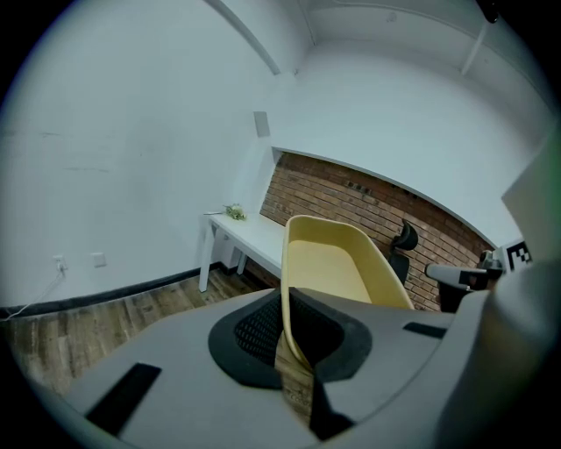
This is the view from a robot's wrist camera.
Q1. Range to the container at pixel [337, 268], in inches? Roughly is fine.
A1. 6

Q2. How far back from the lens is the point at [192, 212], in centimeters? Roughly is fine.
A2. 92

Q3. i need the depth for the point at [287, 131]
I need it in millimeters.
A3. 1019

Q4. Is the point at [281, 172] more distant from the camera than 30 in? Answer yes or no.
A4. Yes.

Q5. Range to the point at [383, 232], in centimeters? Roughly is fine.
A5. 86

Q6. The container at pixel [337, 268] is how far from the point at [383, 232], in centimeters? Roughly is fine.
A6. 99

